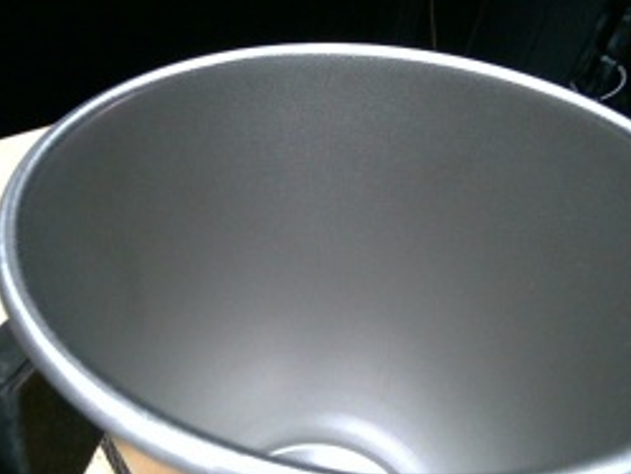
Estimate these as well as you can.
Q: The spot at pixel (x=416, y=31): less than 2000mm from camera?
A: yes
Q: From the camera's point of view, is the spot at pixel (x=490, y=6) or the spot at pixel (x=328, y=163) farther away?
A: The spot at pixel (x=490, y=6) sits farther back.
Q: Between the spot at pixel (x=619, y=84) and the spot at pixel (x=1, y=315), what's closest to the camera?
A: Looks like the spot at pixel (x=1, y=315).
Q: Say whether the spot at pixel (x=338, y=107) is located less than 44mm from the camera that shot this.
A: no
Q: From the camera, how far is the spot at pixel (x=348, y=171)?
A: I'd estimate 112mm.
